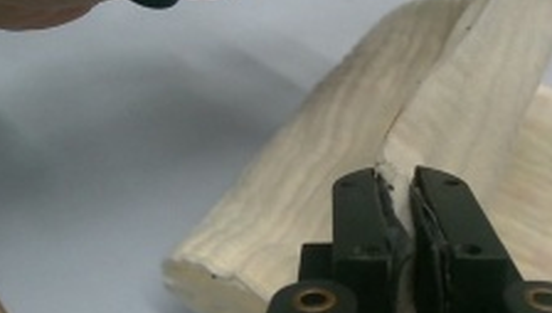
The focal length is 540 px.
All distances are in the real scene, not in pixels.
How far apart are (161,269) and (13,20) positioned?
9.2 centimetres

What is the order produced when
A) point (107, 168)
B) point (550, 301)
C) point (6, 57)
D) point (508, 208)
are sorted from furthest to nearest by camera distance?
point (6, 57)
point (107, 168)
point (508, 208)
point (550, 301)

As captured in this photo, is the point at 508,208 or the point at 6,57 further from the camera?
the point at 6,57

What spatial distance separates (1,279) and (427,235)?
0.178 metres

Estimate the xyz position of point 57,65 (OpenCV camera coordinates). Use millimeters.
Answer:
(-105, -44, 280)

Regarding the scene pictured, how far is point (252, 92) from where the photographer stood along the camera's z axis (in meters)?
0.243

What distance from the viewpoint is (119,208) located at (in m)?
0.217

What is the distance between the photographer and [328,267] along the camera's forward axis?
8.3 cm

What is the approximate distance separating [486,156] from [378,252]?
0.190ft

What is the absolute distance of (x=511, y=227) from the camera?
0.174m

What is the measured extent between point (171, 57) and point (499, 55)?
0.585 ft

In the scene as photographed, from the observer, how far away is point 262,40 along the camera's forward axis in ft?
0.871

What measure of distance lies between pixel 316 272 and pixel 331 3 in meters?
0.217

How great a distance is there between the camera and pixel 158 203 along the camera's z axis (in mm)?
215

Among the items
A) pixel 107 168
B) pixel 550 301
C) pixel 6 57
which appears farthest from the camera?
pixel 6 57

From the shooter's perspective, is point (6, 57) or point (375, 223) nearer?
point (375, 223)

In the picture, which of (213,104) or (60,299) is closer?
(60,299)

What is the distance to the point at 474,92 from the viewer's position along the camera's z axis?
0.119 meters

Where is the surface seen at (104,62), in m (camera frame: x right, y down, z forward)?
(-0.081, -0.045, 0.275)

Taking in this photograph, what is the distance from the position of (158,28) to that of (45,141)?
0.081 meters

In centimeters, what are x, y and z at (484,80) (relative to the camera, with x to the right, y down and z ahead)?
(4.9, -1.8, 12.1)

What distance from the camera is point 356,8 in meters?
0.269

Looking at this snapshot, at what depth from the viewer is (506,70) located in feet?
0.412
